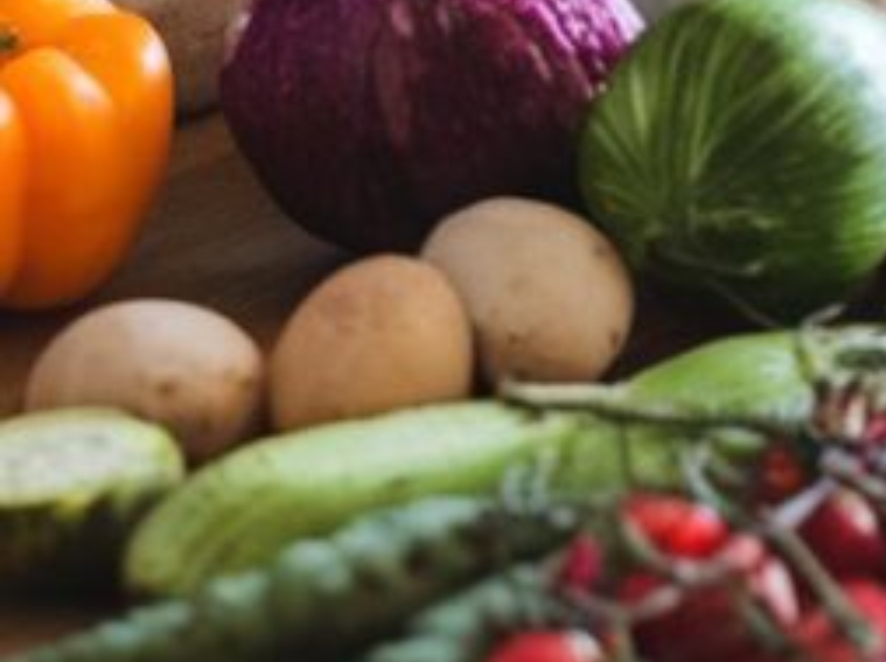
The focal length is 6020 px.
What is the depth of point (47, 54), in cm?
121.8
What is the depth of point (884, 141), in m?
1.198
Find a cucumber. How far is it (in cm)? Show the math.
Pixel: (457, 457)
Opposite edges: (127, 548), (835, 352)
Size in pixels = sqrt((835 - 127)^2 + (548 - 352)^2) = 735 px
True size ≈ 13.7 cm
Distance = focal length * true size / size in pixels = 6020 * 13.7 / 735 = 112.2 cm
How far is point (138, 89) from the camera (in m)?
1.222
